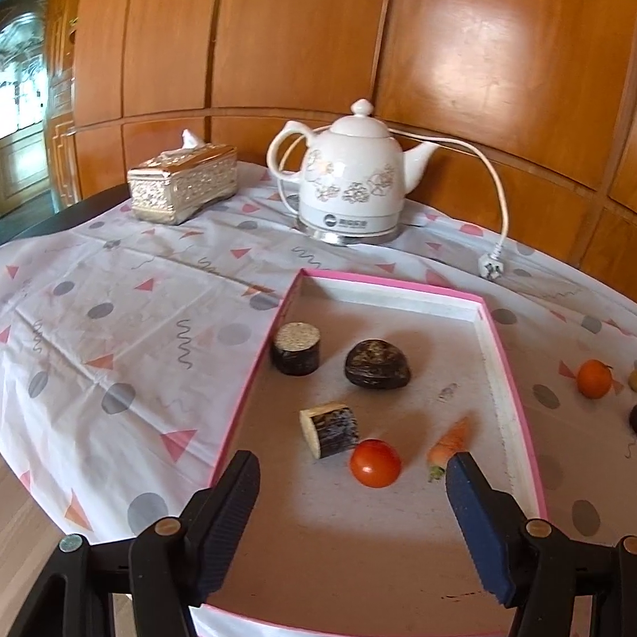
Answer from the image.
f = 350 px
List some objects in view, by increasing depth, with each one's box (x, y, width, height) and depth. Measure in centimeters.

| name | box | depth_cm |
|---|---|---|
| red tomato | [349, 439, 53, 49] | 19.5 |
| black cylindrical yam piece | [300, 402, 59, 57] | 20.1 |
| orange carrot | [427, 417, 42, 64] | 21.7 |
| black cylindrical yam piece | [344, 339, 67, 51] | 25.4 |
| black cylindrical yam piece | [270, 322, 50, 54] | 25.4 |
| white electric kettle | [267, 99, 172, 145] | 39.8 |
| gold tissue box | [128, 144, 109, 81] | 42.9 |
| white power plug | [478, 251, 27, 31] | 43.2 |

